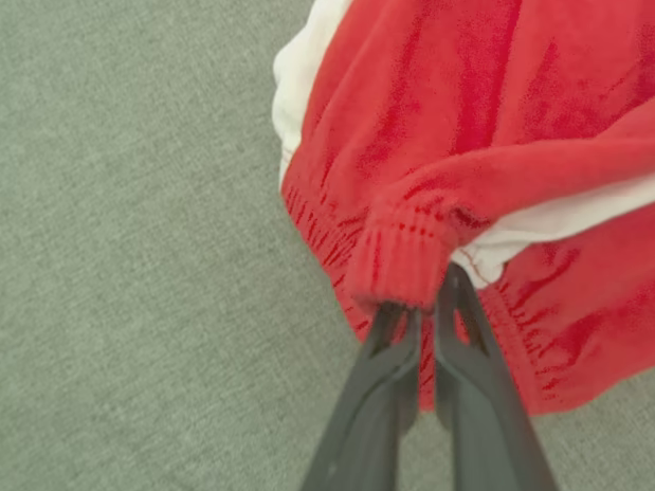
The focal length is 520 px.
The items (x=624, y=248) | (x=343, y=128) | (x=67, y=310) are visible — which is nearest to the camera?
(x=624, y=248)

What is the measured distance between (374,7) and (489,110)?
5.0cm

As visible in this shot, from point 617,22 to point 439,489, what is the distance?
16.5 centimetres

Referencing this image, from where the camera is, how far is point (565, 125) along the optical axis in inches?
6.18

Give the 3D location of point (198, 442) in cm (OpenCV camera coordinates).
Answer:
(-3.8, 5.9, 16.6)

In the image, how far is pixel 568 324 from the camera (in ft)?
0.47

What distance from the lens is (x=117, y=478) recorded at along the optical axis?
168mm

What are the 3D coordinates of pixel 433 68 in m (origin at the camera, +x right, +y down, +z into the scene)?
(0.034, -0.058, 0.163)

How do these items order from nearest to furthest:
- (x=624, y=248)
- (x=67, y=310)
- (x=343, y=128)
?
(x=624, y=248) → (x=343, y=128) → (x=67, y=310)

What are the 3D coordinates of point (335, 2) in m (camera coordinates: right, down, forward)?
(0.003, -0.082, 0.174)

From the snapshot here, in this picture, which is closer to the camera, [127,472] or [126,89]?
[127,472]

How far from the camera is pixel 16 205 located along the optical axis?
195 mm

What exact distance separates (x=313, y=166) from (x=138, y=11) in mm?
108

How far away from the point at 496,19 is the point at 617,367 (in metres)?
0.12

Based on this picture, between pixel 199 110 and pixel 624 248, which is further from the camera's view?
pixel 199 110

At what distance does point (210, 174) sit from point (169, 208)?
0.02 metres

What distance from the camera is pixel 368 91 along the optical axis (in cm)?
15.7

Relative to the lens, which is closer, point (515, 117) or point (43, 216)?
point (515, 117)

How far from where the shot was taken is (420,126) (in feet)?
0.52

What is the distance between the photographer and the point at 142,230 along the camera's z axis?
0.18m

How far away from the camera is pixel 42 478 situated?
17.1cm

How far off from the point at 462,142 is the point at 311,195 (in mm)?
50

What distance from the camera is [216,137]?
18.9cm
